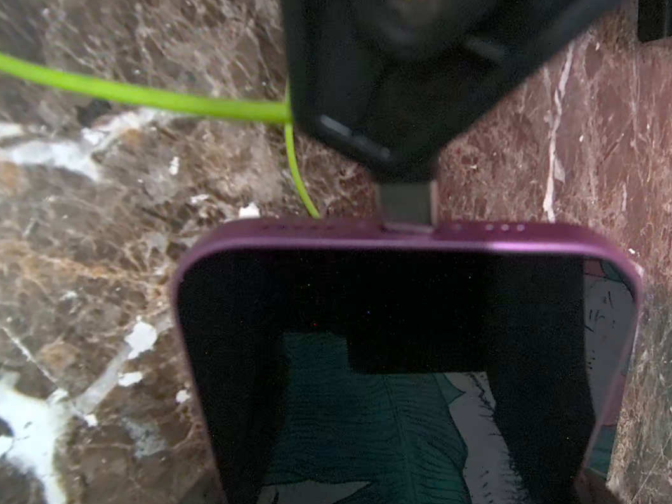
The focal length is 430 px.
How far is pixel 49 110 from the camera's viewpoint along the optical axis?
11.6 centimetres

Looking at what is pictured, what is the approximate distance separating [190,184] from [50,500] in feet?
0.29

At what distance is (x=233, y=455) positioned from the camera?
0.08 metres

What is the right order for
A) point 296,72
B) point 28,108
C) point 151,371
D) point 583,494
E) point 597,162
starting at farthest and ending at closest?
point 597,162, point 151,371, point 28,108, point 583,494, point 296,72

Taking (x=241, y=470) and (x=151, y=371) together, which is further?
(x=151, y=371)

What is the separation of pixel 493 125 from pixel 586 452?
0.470 feet

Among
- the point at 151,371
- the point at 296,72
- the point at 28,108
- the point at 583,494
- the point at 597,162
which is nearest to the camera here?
the point at 296,72

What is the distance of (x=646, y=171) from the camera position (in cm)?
24.9

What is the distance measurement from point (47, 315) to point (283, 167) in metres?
0.07

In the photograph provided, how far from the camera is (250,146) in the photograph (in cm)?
13.9

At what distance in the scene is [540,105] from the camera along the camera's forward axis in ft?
0.64

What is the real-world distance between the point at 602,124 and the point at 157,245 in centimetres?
22.9

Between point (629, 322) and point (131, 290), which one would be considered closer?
point (629, 322)

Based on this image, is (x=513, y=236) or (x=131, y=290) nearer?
(x=513, y=236)

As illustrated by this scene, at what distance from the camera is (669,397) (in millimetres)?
305

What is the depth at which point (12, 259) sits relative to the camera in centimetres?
11.7

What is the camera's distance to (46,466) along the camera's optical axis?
12.6 centimetres

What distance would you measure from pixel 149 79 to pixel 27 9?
0.03m

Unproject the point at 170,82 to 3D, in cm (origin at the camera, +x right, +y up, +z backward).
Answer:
(-4.5, 4.5, -12.7)

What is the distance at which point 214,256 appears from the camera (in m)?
0.06

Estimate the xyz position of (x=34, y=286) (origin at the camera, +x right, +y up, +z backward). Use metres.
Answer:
(-0.076, -0.008, -0.120)

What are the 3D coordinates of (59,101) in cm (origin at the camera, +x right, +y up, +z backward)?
(-6.8, 3.5, -11.7)

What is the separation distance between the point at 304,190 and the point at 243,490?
0.283ft
